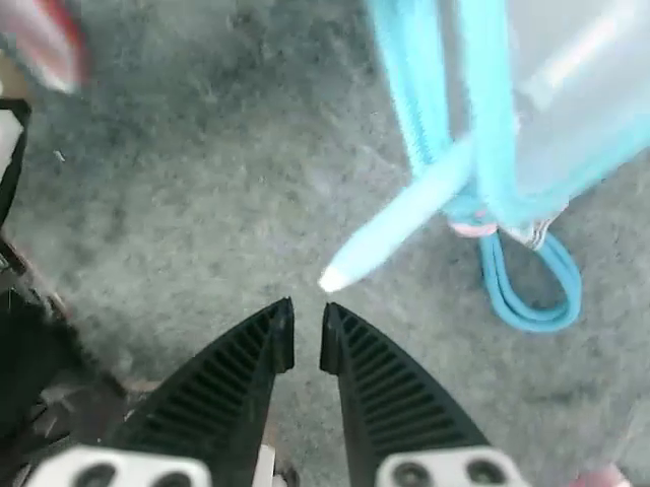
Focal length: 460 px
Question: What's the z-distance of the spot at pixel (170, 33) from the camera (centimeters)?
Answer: 19.3 centimeters

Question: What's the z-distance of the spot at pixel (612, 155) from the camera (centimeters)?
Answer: 21.7 centimeters

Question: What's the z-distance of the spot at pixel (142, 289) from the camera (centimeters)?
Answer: 22.9 centimeters

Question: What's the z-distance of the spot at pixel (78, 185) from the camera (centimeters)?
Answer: 21.2 centimeters

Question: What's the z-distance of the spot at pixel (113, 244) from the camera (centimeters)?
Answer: 22.1 centimeters

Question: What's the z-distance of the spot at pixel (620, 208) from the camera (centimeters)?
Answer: 22.4 centimeters

